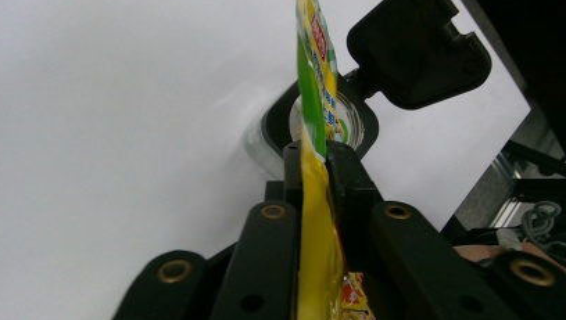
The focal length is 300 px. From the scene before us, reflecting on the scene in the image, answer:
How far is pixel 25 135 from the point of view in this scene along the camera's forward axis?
0.731 feet

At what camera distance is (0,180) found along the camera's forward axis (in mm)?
216

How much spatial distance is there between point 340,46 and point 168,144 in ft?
0.659

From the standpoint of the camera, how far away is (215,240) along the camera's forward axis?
0.866 ft

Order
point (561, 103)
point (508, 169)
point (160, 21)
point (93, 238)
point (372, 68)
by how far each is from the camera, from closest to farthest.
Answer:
1. point (372, 68)
2. point (93, 238)
3. point (160, 21)
4. point (561, 103)
5. point (508, 169)

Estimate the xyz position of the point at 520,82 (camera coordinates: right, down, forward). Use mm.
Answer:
(1001, -327, 1247)

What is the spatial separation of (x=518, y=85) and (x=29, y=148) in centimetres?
160.7

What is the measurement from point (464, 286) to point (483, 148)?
1.300 feet

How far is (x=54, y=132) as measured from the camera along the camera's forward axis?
0.229 meters

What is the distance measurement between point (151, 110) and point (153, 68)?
36 mm

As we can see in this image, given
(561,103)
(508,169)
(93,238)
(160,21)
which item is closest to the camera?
(93,238)

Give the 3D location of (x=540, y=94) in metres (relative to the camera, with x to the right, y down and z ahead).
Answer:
(1.046, -0.265, 1.204)

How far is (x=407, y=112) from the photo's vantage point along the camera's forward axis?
34.1 centimetres

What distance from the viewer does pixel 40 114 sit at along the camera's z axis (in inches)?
8.92

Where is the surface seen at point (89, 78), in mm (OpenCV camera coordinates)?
(-154, -65, 239)

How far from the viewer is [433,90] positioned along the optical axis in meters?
0.192

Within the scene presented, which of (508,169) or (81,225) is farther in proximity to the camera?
(508,169)

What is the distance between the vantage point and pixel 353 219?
82 millimetres

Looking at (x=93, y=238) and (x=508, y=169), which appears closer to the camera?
(x=93, y=238)

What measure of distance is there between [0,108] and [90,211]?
96 millimetres

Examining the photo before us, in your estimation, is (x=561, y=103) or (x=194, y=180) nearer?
(x=194, y=180)

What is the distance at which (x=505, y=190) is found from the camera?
1371mm

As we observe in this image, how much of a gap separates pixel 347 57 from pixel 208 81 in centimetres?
14.9
